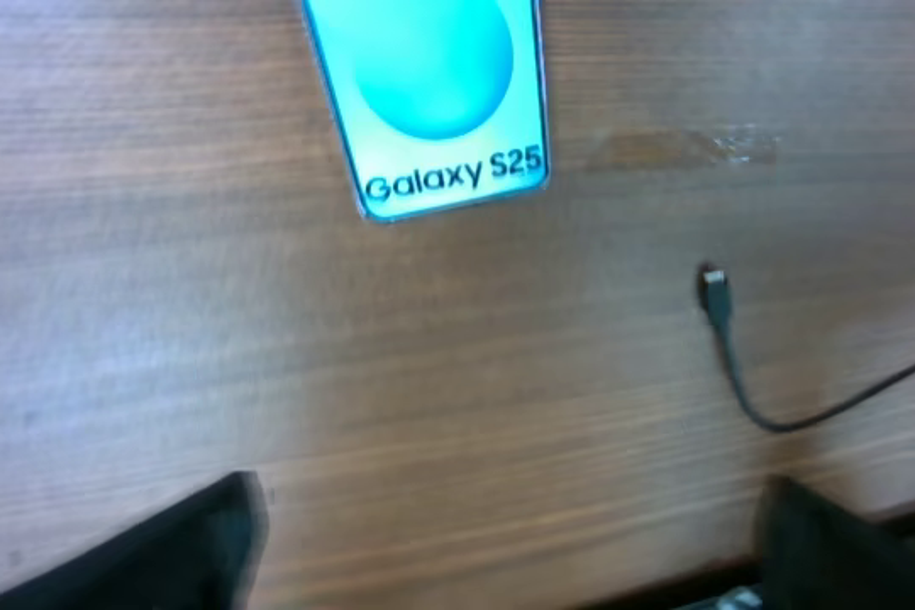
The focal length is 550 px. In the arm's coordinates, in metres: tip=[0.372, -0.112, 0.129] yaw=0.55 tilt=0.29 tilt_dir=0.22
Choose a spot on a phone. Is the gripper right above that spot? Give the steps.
Phone: pixel (438, 102)
Spot straight below the gripper: (419, 217)
Offset right in the picture: about 0.009 m
Offset up in the picture: about 0.041 m
Picture right, in the arm's axes = (cos(yaw), sin(yaw)) = (cos(0.55), sin(0.55)) = (0.853, 0.523)
Picture up, in the arm's axes = (-sin(yaw), cos(yaw)) = (-0.523, 0.853)
Move = offset right * picture right + offset up * picture up = 0.009 * (0.853, 0.523) + 0.041 * (-0.523, 0.853) = (-0.014, 0.040) m
New position = tip + move = (0.372, -0.112) + (-0.014, 0.040) = (0.358, -0.072) m
Length of the move = sqrt((-0.014)^2 + 0.040^2) = 0.042 m
Lined up (within 0.02 m)? 0.042 >= 0.02, so no
